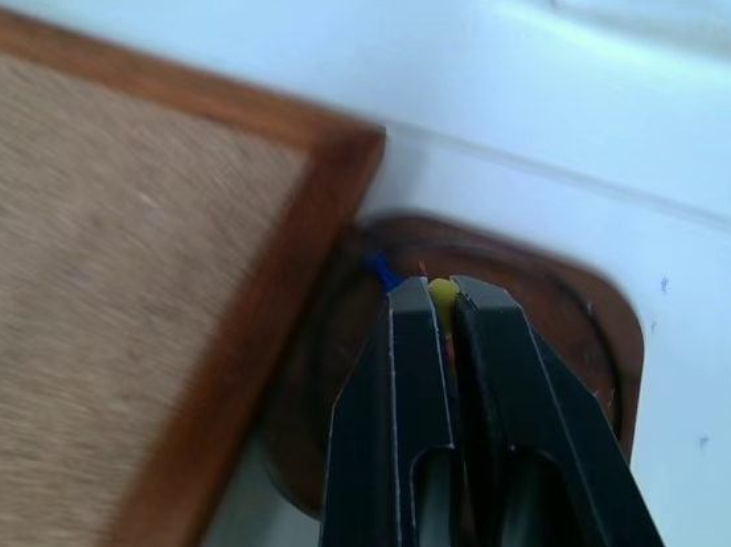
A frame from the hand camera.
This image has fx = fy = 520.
The distance from the camera to the surface at (214,545) is 0.120 metres.
Looking through the camera, the surface at (534,179) is about 0.186 metres away.
Measured from the camera, the closer of the surface at (362,387) and the surface at (122,78) is the surface at (362,387).
The camera sees the surface at (455,189) at a depth of 0.179 metres.
The camera sees the surface at (386,334) at a depth of 0.075 metres.
The straight-line distance between the surface at (362,387) and the surface at (386,334) is 0.010 metres.
The z-distance from the camera to the surface at (243,217) is 0.155 metres.
